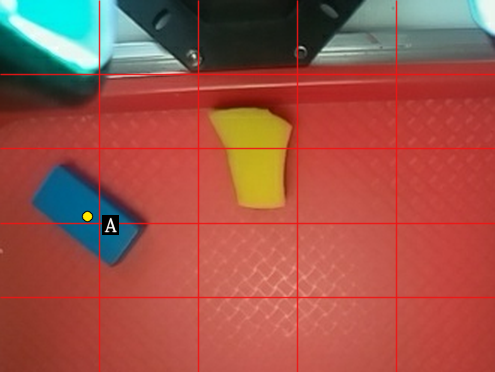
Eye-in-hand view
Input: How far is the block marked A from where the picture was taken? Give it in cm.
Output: about 30.2 cm
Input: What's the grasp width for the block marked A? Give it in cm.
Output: about 3.4 cm
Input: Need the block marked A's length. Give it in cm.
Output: about 6.8 cm
